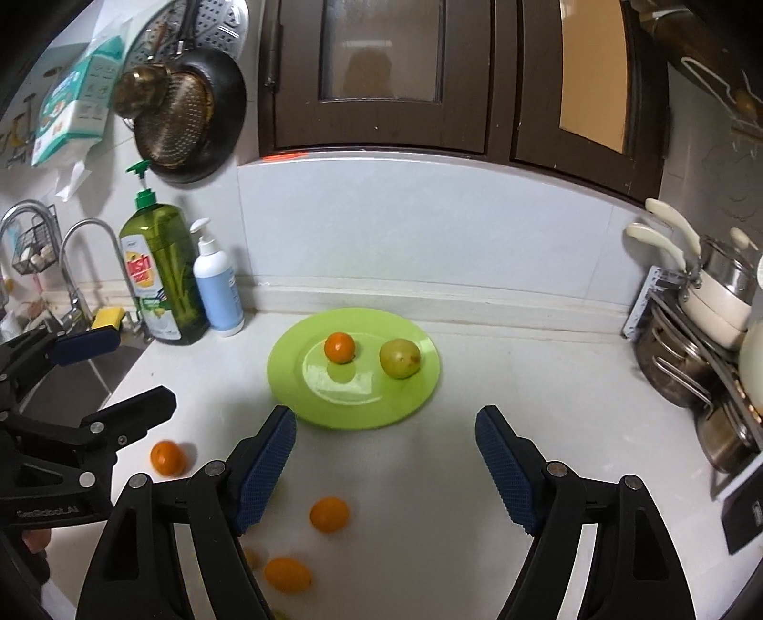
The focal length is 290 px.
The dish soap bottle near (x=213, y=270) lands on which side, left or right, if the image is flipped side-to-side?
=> Right
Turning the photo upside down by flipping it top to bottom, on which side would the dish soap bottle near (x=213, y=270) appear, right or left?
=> Left
